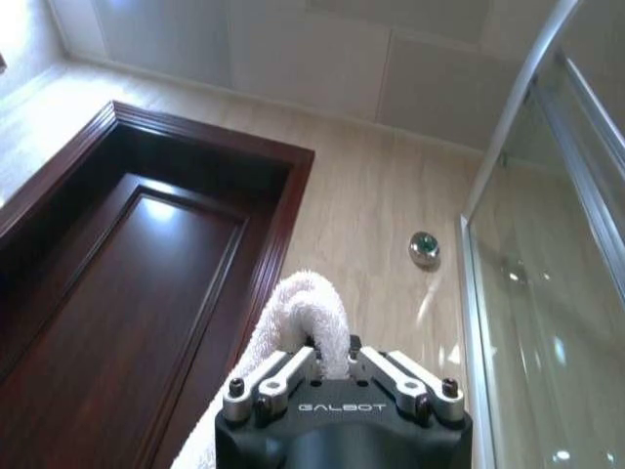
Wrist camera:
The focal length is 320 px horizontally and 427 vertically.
Out of the dark door at column 128, row 294 and the towel at column 308, row 308, which is closer in? Tell me briefly. -> The closer one is the towel.
Which is farther from the spot the photo was taken from, the point at column 268, row 150 or the point at column 182, row 289? Tell me briefly. -> The point at column 268, row 150 is further away.
Depth to the point at column 415, row 90, please. Tell me briefly. -> 119.3 cm.
Of the point at column 421, row 34 and the point at column 318, row 263, which one is farther from the camera? Tell me briefly. -> The point at column 421, row 34 is further away.
Camera-to-point at column 588, row 108 range? Tell me briefly. -> The depth is 56.0 cm.
